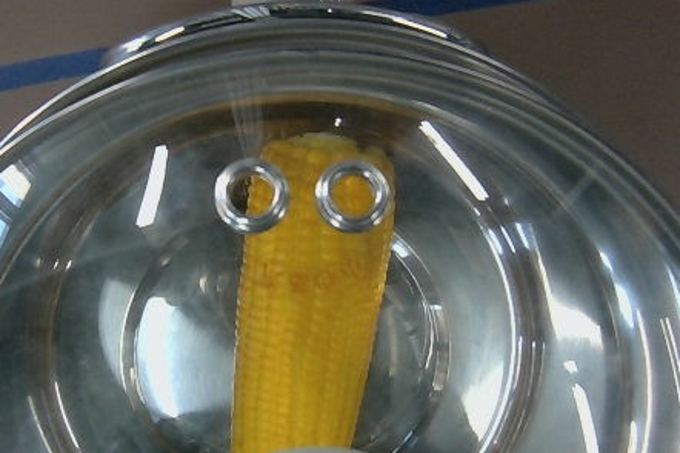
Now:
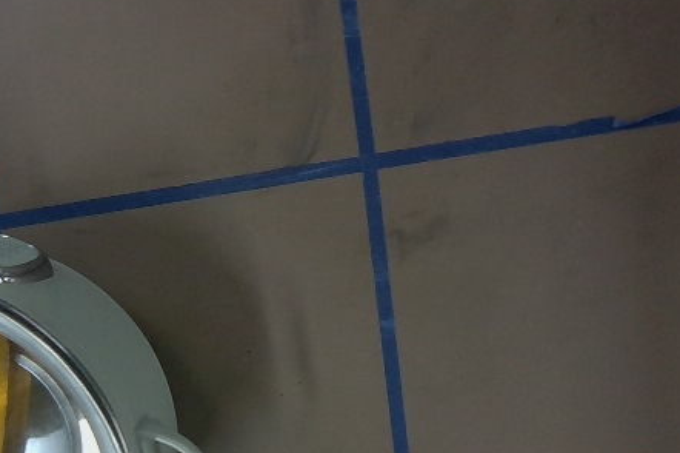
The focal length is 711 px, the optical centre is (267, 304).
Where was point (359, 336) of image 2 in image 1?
out of view
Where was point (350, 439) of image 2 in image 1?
out of view
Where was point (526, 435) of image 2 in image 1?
out of view
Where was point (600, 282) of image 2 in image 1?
out of view
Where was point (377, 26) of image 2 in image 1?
out of view
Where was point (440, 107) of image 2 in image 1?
out of view
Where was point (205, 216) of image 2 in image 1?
[605, 16]
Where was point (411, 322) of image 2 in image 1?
out of view
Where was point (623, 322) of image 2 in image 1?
out of view
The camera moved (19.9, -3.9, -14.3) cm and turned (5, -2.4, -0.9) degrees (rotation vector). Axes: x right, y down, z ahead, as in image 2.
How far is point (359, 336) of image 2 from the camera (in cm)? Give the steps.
Same point in image 1: out of view, so can't triangulate
Depth by eye: about 46.1 cm
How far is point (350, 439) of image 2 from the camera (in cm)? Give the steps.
Same point in image 1: out of view, so can't triangulate
Depth by eye: about 47.2 cm
